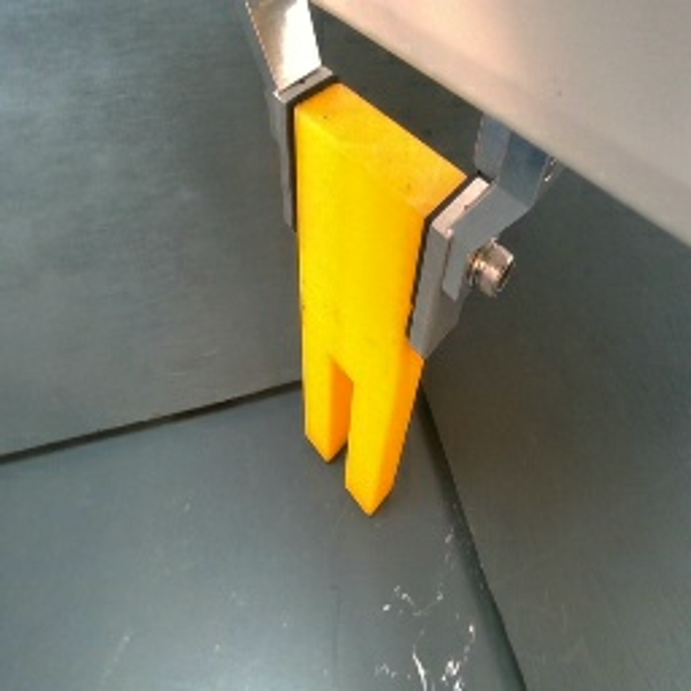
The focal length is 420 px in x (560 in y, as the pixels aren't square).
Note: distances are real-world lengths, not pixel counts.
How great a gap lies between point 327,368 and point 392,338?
0.177ft

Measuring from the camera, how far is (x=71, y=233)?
23.4 centimetres

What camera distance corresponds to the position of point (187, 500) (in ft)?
0.771

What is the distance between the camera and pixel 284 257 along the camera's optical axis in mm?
254

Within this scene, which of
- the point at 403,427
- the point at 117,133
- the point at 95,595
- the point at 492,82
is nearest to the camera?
the point at 492,82

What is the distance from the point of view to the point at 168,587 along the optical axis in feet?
0.698

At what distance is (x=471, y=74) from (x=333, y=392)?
0.139 m

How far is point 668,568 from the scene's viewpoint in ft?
0.514

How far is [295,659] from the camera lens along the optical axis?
196mm

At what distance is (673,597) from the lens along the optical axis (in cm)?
15.4

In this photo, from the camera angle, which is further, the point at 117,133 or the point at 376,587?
the point at 117,133

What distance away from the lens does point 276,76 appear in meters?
0.127

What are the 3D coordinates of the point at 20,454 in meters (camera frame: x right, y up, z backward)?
(-0.189, -0.047, -0.249)

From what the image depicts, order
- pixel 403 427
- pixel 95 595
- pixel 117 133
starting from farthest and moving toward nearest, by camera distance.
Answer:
pixel 117 133
pixel 95 595
pixel 403 427

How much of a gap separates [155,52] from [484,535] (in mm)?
260

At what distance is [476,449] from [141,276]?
20.0 centimetres

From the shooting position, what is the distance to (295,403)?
0.871ft

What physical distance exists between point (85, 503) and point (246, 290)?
0.128m

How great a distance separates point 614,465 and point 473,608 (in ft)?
0.270

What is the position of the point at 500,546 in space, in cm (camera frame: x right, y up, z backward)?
(7.8, -7.1, -20.1)

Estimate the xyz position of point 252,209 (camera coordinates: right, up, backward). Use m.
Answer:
(-0.050, 0.061, -0.248)

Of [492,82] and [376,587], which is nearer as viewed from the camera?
[492,82]

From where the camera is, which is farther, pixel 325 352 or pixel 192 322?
pixel 192 322
